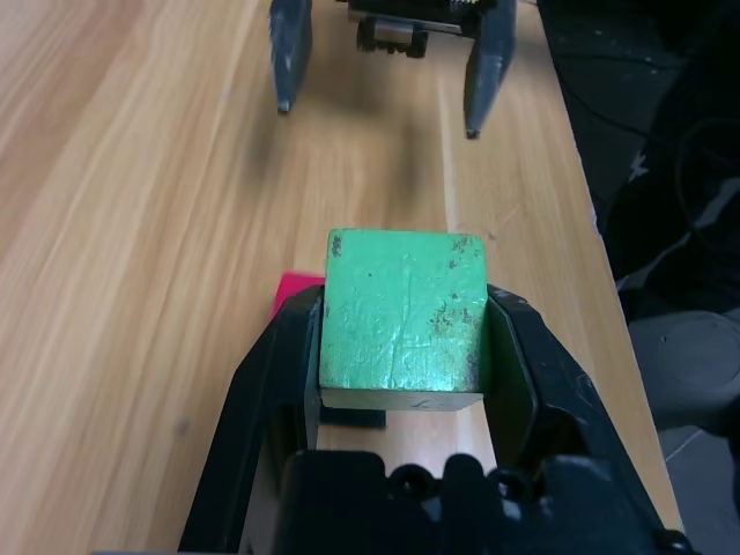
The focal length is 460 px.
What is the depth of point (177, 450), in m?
0.18
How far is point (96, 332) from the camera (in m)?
0.20
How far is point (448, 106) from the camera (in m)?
0.30
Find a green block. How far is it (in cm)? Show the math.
Location: (405, 328)
Edges: (323, 317), (486, 323)
Apparent size = sqrt((486 - 323)**2 + (323 - 317)**2) = 163 px
Actual size ~ 3.7 cm
Depth = focal length * actual size / apparent size = 460 * 3.7 / 163 = 10.4 cm
